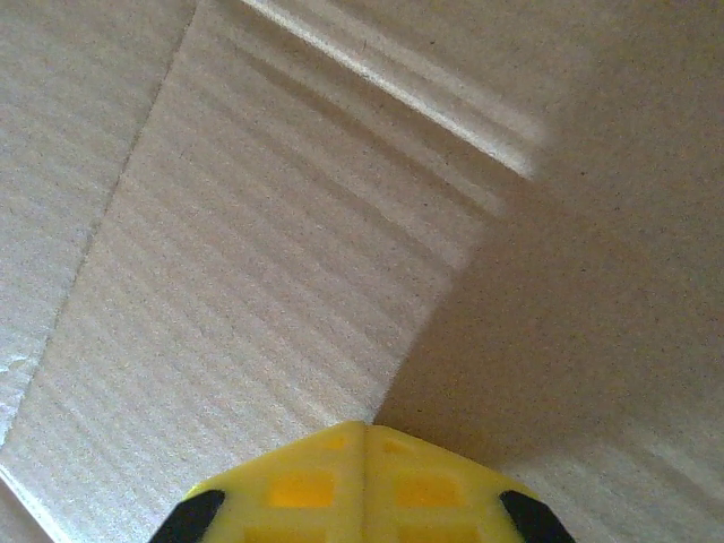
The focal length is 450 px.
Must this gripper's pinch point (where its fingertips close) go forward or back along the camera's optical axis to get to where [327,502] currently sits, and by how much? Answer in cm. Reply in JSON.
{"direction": "back", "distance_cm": 3.1}

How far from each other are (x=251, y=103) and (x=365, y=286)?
0.158ft

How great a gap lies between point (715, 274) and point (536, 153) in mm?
35

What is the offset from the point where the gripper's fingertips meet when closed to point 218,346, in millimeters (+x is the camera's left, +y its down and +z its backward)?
(35, -19, -14)

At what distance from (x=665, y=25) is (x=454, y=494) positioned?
0.266 feet

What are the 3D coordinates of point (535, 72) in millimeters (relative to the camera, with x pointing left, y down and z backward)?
(-31, -36, -78)

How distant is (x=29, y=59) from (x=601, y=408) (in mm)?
163

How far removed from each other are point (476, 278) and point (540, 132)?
1.12 inches

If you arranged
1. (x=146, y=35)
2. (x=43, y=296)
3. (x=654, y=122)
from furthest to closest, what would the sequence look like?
(x=43, y=296)
(x=146, y=35)
(x=654, y=122)

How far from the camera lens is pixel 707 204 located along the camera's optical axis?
71mm

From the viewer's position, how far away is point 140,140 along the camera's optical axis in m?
0.110

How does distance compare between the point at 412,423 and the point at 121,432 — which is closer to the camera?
the point at 412,423

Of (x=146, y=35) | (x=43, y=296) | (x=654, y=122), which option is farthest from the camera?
(x=43, y=296)

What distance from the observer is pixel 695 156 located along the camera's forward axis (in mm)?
71

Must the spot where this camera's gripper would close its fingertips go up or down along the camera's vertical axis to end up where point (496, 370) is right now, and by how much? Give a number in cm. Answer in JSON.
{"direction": "up", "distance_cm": 1.8}

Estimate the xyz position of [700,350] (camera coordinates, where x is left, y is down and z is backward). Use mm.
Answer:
(-56, 12, -73)

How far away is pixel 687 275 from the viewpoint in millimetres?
73

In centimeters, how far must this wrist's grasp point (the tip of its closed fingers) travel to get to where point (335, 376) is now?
1.6

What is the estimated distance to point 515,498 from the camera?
62 millimetres

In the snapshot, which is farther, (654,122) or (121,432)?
(121,432)

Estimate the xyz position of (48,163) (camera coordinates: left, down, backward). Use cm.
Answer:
(8.7, -3.1, -12.2)

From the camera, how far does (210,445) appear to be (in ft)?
0.364

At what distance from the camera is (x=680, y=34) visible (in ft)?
0.230

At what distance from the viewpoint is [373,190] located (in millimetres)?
90

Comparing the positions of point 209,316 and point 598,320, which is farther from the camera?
point 209,316

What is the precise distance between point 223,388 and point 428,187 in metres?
0.068

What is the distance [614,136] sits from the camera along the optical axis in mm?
75
